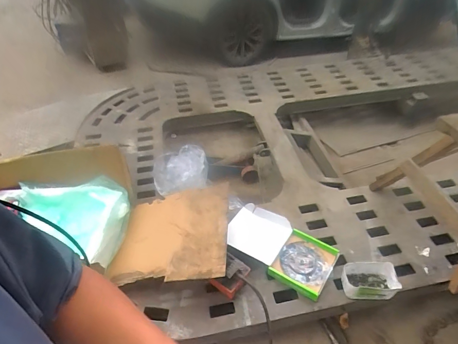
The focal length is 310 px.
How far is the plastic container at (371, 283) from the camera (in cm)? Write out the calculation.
Endpoints: (342, 284), (401, 284)
Actual size: about 25.1 cm
Size in pixels = 401 - 342 = 59 px
Depth = focal length * actual size / size in pixels = 310 * 25.1 / 59 = 131.9 cm
